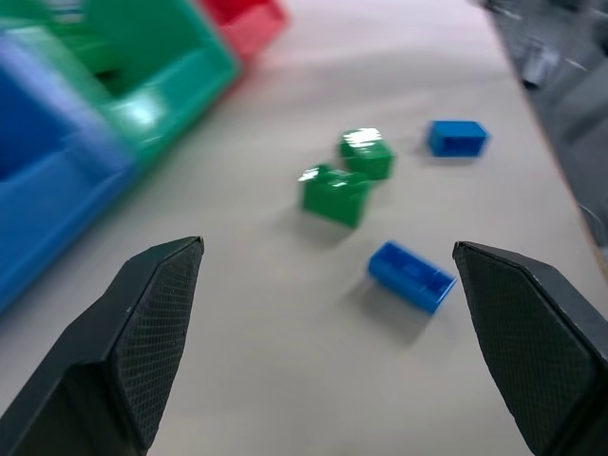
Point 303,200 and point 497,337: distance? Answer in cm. 13 centimeters
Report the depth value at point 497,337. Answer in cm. 8 centimeters
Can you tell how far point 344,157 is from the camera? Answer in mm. 232 millimeters
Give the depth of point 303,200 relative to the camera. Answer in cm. 20 centimeters
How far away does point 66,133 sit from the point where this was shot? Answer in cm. 15 centimeters
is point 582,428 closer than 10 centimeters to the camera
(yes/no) yes
